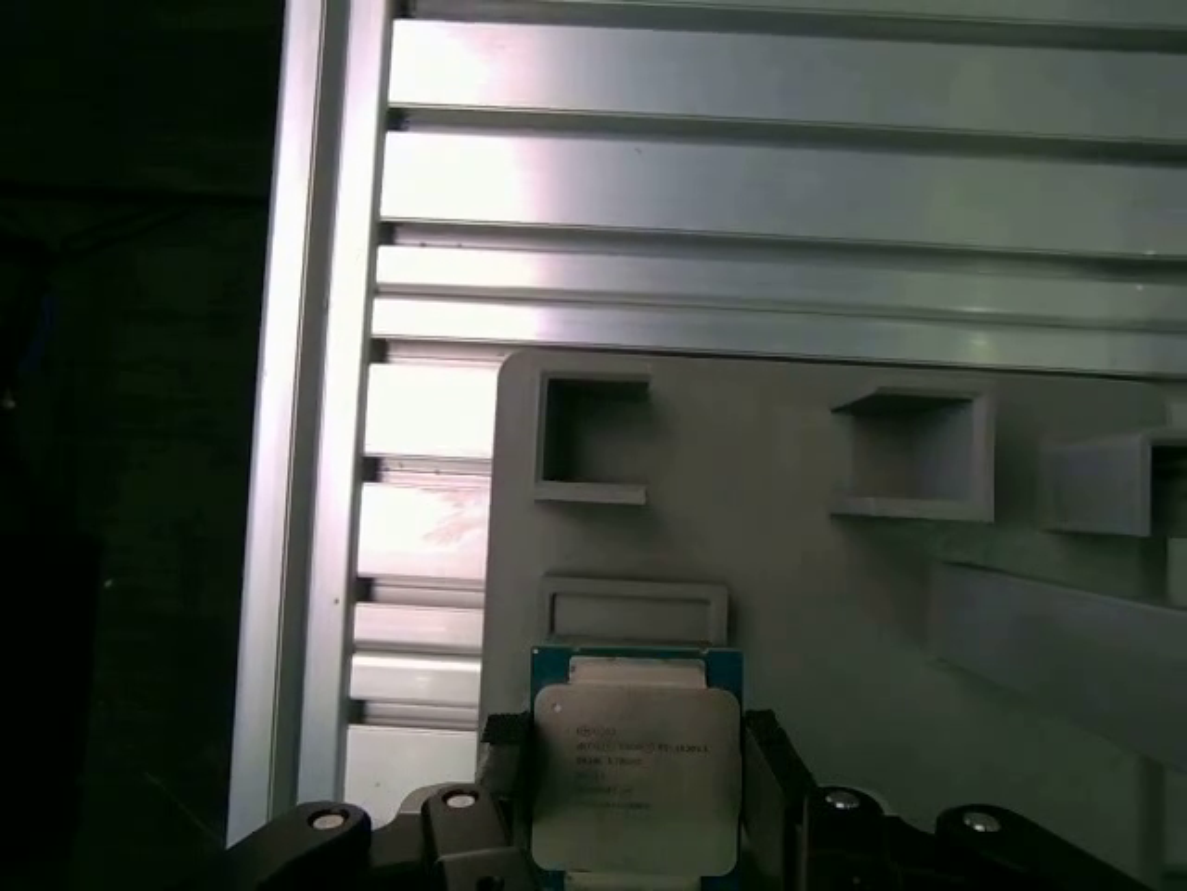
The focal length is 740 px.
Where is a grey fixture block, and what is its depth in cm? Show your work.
Location: (1115, 483)
Endpoints: (1114, 437), (1114, 533)
Size in the image = 533 − 437 = 96 px
Actual size ≈ 2.7 cm
Depth = focal length × actual size ÷ size in the image = 740 × 2.7 ÷ 96 = 20.8 cm
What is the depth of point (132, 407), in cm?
108.7
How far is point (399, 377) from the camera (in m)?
0.25
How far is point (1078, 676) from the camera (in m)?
0.16
